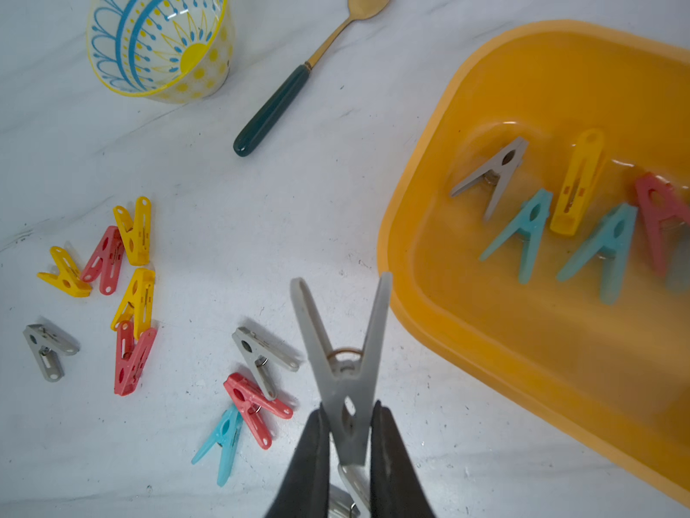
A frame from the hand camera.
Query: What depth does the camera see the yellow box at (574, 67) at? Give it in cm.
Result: 14.9
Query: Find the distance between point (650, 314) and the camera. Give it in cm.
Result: 17.1
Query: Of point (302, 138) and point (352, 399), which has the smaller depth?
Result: point (352, 399)
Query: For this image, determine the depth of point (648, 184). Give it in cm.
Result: 16.8
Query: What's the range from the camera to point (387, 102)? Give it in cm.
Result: 22.7
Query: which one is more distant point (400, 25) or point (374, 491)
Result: point (400, 25)
